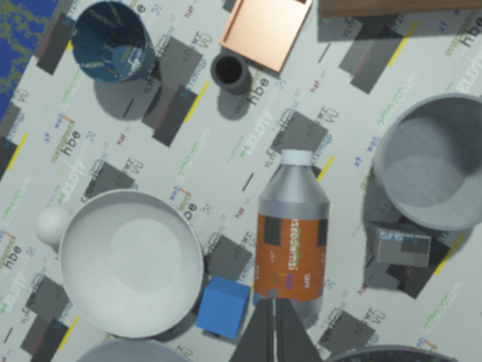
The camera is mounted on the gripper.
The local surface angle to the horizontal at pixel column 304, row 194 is 41 degrees.
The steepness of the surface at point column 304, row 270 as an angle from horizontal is 26 degrees.
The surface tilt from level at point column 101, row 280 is 36 degrees.
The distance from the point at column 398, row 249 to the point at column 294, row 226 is 8.9 cm.
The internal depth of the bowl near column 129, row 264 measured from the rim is 3.7 cm.
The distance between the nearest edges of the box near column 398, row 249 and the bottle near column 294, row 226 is 4.1 cm.
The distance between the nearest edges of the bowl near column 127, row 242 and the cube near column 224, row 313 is 0.5 cm.
